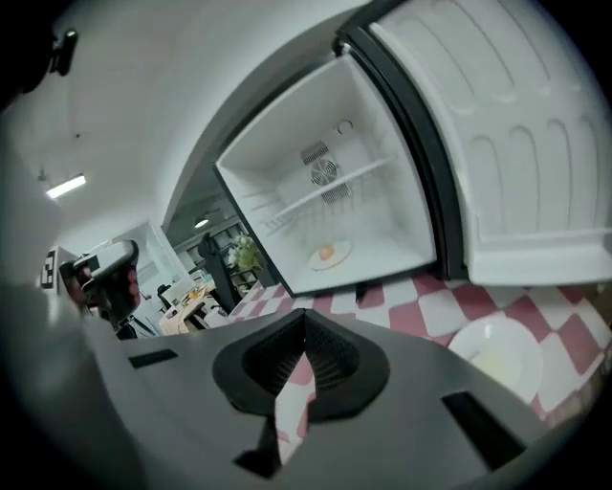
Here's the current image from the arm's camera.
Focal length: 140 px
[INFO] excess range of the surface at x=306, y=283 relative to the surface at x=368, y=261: 0.060 meters
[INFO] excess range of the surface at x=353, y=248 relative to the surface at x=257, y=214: 0.076 meters
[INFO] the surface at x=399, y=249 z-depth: 0.330 meters
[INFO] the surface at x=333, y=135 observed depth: 0.376 meters
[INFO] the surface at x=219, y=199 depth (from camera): 4.822 meters
